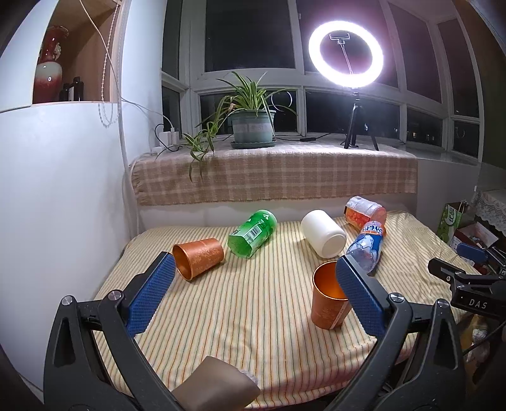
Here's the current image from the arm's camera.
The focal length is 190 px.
**Give an estimate of the overall length of the green bottle. Answer in mm. Digits only.**
126

**Please work out how wide the green bottle is. Answer in mm. Digits only.**
59

**Identify the one closer to the camera: the green bottle or the red-orange cup at pixel column 331, row 306.**
red-orange cup

**So how far away from us is the white cup at pixel column 324, row 234 in this picture (mm)? Digits only.**
354

